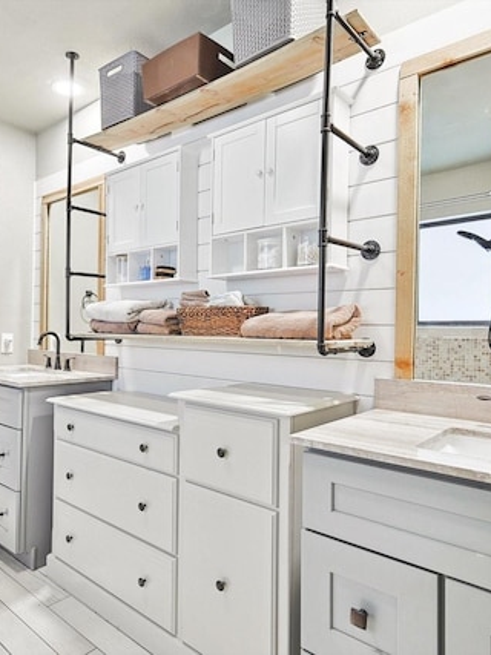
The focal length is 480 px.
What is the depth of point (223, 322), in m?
1.939
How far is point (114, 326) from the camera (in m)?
2.330
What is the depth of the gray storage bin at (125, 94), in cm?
232.8
